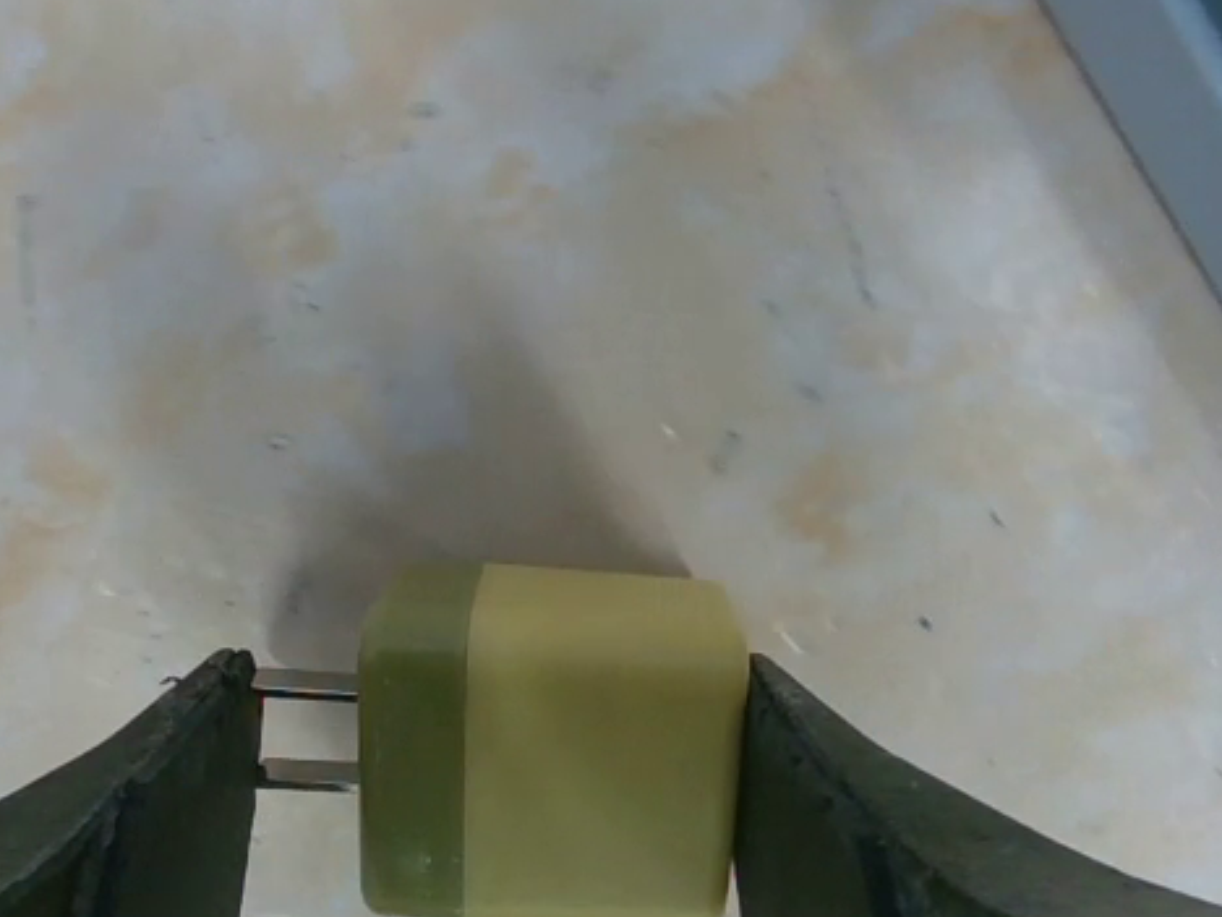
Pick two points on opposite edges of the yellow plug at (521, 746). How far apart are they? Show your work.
Actual size: about 4.4 cm
Opposite edges: (358, 735), (738, 762)
Apparent size = sqrt((738 - 358)^2 + (762 - 735)^2) = 381 px
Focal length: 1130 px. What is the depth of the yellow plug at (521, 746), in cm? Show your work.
Distance from the camera = focal length * actual size / apparent size = 1130 * 4.4 / 381 = 13.0 cm
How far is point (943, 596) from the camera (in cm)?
15.2
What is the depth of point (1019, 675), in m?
0.15
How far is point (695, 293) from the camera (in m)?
0.14
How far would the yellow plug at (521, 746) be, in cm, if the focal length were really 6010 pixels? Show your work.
Distance from the camera = focal length * actual size / apparent size = 6010 * 4.4 / 381 = 69.4 cm
